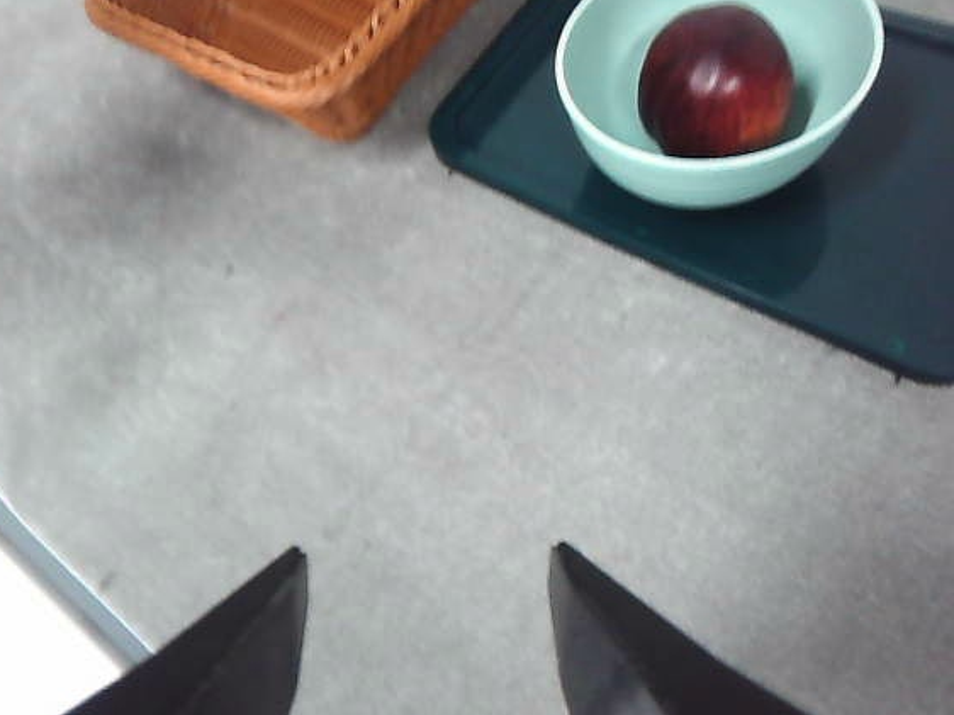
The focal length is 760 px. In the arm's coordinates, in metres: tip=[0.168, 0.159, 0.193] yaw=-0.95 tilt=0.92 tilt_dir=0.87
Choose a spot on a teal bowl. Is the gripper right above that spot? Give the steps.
Teal bowl: at (601, 138)
Spot straight below the gripper: (569, 706)
Gap right in the image: about 0.036 m
Gap up in the image: about 0.199 m
Image right, in the arm's axes = (cos(yaw), sin(yaw)) = (cos(-0.95), sin(-0.95)) = (0.582, -0.813)
Image up, in the arm's axes = (-sin(yaw), cos(yaw)) = (0.813, 0.582)
Move = gap right * image right + gap up * image up = 0.036 * (0.582, -0.813) + 0.199 * (0.813, 0.582) = (0.183, 0.087) m
Goal = tip + move = (0.168, 0.159) + (0.183, 0.087) = (0.351, 0.246) m
Length of the move = sqrt(0.183^2 + 0.087^2) = 0.203 m
Lined up (within 0.02 m)? 0.203 >= 0.02, so no
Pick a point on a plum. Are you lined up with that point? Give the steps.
Plum: at (715, 77)
Spot straight below the gripper: (569, 706)
Gap right in the image: about 0.081 m
Gap up in the image: about 0.219 m
Image right, in the arm's axes = (cos(yaw), sin(yaw)) = (cos(-0.95), sin(-0.95)) = (0.582, -0.813)
Image up, in the arm's axes = (-sin(yaw), cos(yaw)) = (0.813, 0.582)
Move = gap right * image right + gap up * image up = 0.081 * (0.582, -0.813) + 0.219 * (0.813, 0.582) = (0.225, 0.062) m
Goal = tip + move = (0.168, 0.159) + (0.225, 0.062) = (0.393, 0.221) m
Length of the move = sqrt(0.225^2 + 0.062^2) = 0.233 m
Lined up (within 0.02 m)? 0.233 >= 0.02, so no
